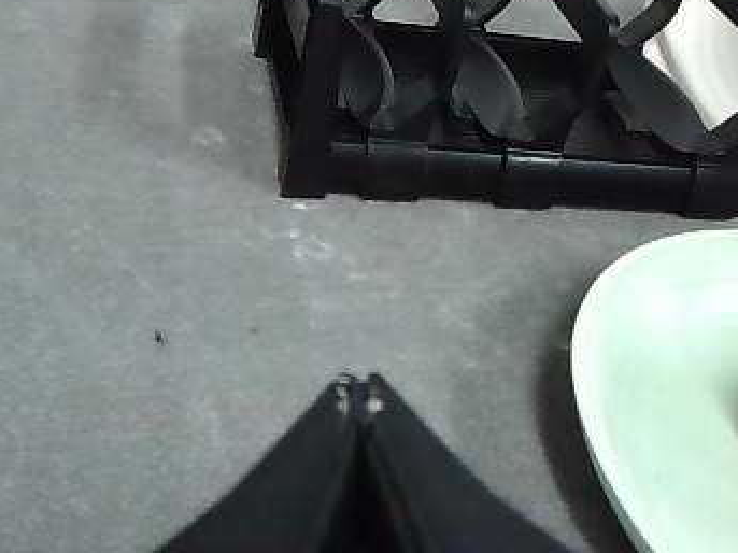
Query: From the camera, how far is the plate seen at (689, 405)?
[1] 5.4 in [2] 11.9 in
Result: 2
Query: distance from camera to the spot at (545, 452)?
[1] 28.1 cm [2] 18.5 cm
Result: 1
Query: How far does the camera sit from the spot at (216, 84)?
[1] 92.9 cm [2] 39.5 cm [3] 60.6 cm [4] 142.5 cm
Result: 2
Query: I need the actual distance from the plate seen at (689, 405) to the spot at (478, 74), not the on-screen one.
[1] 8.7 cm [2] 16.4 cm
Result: 2
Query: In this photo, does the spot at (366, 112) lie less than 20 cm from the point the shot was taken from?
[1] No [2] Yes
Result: 1
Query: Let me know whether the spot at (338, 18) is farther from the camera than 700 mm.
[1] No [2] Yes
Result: 1
